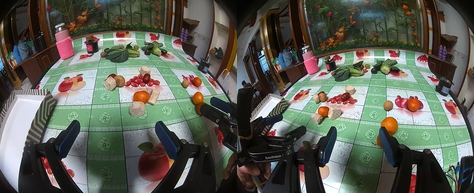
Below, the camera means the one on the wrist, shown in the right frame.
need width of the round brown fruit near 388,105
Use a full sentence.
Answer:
A gripper closing on the round brown fruit near 388,105 needs an opening of about 0.025 metres.
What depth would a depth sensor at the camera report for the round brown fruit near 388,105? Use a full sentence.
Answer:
The round brown fruit near 388,105 lies at roughly 0.208 metres from the camera.
